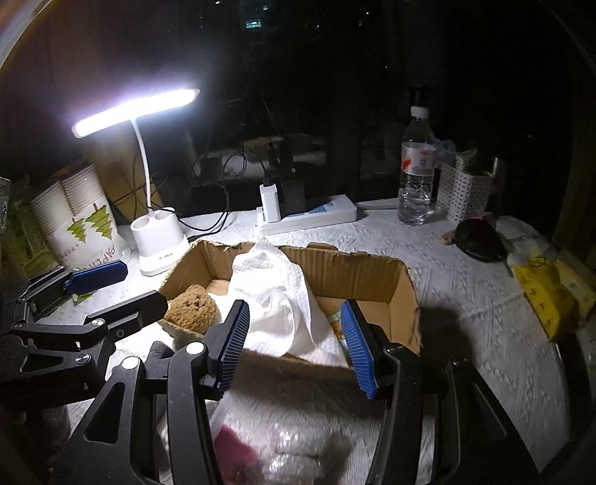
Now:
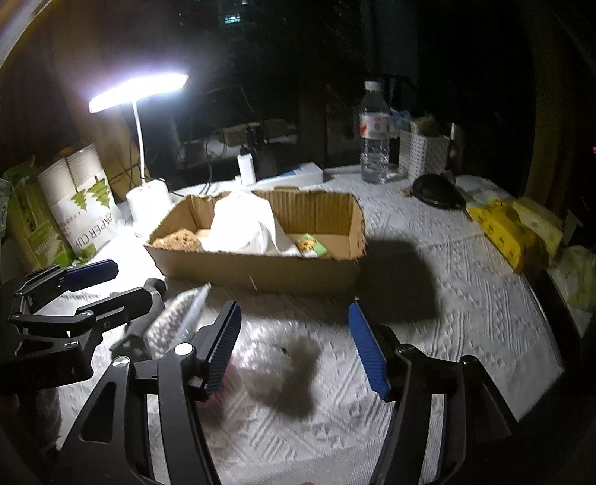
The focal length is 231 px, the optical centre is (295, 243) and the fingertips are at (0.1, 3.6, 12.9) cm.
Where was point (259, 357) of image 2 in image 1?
[290, 470]
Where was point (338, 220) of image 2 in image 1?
[381, 287]
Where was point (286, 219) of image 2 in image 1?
[319, 281]
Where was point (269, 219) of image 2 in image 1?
[302, 293]
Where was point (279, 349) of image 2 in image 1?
[312, 458]
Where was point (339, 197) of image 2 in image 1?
[385, 263]
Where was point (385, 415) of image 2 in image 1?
out of view
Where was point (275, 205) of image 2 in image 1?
[307, 265]
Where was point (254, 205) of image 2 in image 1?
[283, 271]
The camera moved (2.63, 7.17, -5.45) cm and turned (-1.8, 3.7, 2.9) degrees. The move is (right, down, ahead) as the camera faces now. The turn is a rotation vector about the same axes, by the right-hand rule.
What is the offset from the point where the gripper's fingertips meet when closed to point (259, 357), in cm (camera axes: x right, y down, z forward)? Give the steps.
In image 1: (290, 470)
Lens distortion: too large to triangulate
Depth ≈ 16.6 cm
Right of the camera ≈ -2.8 cm
Down from the camera ≈ 9.0 cm
From the fingertips = (right, down, depth) − fingertips = (-2.8, 9.0, 16.6) − (0.1, 3.6, 12.9) = (-2.9, 5.4, 3.7) cm
Between the fingers? no
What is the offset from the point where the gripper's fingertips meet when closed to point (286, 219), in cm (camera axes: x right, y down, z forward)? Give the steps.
In image 1: (319, 281)
Lens distortion: small
Corrected for the turn = (319, 281) rotated by (1.8, -3.7, -2.9) degrees = (306, 273)
Disparity in y = 273 − 219 = 54 px
Pixels from centre = 273 − 243 = 30 px
Depth = (focal length × move down − pixels from centre × move ahead) ÷ disparity = (231 × 7.17 − 30 × (-5.45)) ÷ 54 = (1656.27 − (-163.5)) ÷ 54 = 1819.77 ÷ 54 = 33.7 cm
Right of the camera ≈ -1.2 cm
Down from the camera ≈ -3.6 cm
From the fingertips = (right, down, depth) − fingertips = (-1.2, -3.6, 33.7) − (0.1, 3.6, 12.9) = (-1.3, -7.2, 20.8) cm
Between the fingers? no
